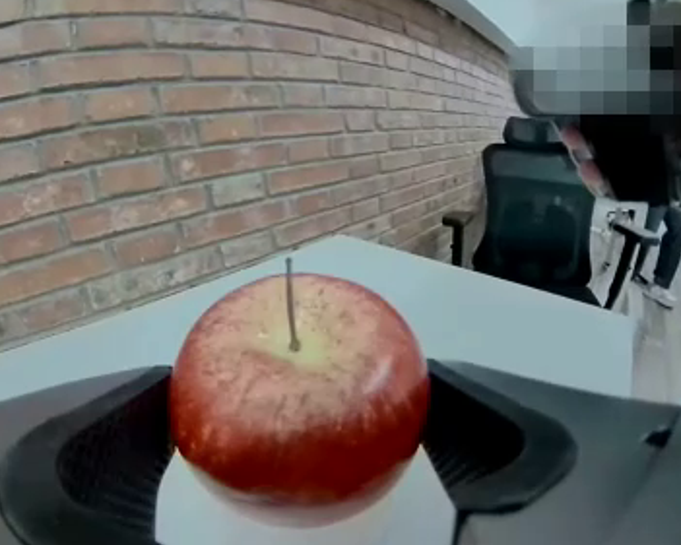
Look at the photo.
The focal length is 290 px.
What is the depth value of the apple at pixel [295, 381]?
61 mm

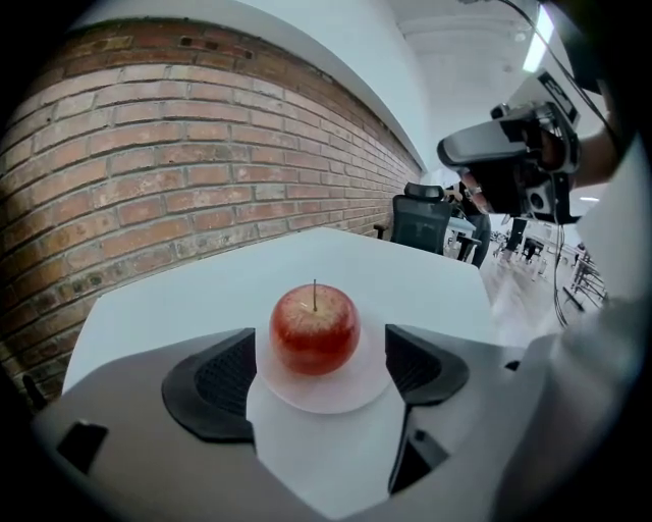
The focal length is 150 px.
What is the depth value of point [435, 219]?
1071 mm

